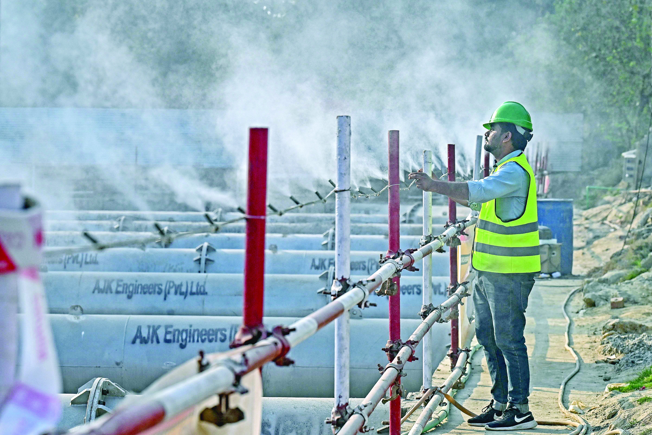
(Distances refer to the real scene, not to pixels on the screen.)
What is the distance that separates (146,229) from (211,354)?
66.0ft

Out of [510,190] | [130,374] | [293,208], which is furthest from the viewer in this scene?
[130,374]

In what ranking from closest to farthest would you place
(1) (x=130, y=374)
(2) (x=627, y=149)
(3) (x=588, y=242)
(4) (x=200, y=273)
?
(1) (x=130, y=374), (4) (x=200, y=273), (3) (x=588, y=242), (2) (x=627, y=149)

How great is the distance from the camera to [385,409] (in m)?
8.42

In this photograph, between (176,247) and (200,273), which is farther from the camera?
(176,247)

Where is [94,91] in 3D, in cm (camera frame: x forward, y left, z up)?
(5609, 986, 536)

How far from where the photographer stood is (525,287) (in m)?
8.19

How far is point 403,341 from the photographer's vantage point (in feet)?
26.1

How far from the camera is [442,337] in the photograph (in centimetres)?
1315

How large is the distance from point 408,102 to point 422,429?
96.0 feet

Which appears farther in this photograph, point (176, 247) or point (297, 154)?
point (297, 154)

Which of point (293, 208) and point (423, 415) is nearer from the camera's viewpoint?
point (293, 208)

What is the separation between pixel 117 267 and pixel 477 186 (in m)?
11.1

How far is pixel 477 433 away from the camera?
28.0 ft

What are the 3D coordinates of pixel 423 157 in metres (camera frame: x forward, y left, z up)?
(9.03, -0.67, 0.41)

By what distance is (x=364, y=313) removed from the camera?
46.7 feet

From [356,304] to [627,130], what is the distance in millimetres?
70204

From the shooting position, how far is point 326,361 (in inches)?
465

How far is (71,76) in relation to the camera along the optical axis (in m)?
53.9

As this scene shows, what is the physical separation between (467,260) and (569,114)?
6209cm

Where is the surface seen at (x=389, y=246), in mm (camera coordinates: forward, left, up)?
(7336, -352, -161)

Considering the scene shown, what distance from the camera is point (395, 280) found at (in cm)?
671

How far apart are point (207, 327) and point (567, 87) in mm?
68118
